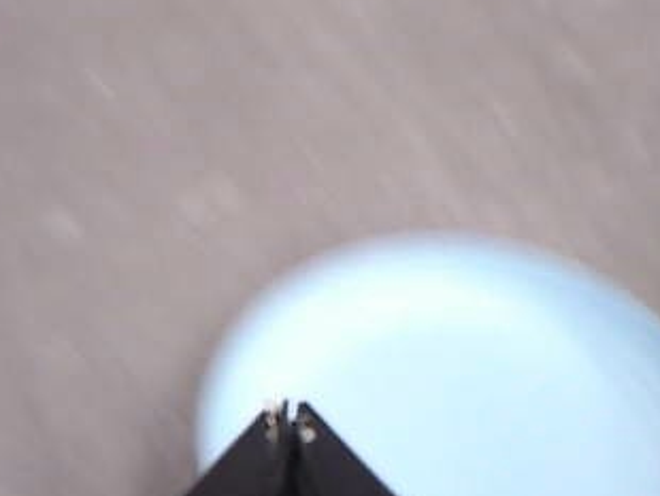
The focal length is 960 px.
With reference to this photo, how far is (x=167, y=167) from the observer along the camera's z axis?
53.9cm

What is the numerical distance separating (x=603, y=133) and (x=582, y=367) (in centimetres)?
18.8

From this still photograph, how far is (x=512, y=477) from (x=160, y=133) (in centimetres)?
29.7

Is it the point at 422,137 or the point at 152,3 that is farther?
the point at 152,3

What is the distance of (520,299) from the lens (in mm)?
437

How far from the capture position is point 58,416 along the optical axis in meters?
0.408

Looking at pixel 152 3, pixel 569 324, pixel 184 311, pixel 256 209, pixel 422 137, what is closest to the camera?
pixel 569 324

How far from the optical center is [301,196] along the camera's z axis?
1.697ft

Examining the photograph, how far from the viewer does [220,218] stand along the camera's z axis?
50.5cm

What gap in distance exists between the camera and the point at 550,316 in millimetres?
431

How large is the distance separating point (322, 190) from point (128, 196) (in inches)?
4.14

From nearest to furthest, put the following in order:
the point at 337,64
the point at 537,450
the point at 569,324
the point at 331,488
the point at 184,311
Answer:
1. the point at 331,488
2. the point at 537,450
3. the point at 569,324
4. the point at 184,311
5. the point at 337,64

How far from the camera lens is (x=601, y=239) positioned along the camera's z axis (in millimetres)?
488

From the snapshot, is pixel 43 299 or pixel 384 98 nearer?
pixel 43 299

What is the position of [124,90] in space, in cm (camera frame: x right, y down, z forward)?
(-12.8, -9.9, 59.9)

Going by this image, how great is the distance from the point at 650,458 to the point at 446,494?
0.265ft

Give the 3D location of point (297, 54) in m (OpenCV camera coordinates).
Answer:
(-0.021, -0.126, 0.626)

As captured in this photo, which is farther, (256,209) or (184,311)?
(256,209)

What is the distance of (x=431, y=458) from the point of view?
385 millimetres

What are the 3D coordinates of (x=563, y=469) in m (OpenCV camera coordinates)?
(0.090, 0.086, 0.381)

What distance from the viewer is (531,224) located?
497 millimetres

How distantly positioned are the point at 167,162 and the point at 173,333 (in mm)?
133

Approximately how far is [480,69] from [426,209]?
140mm
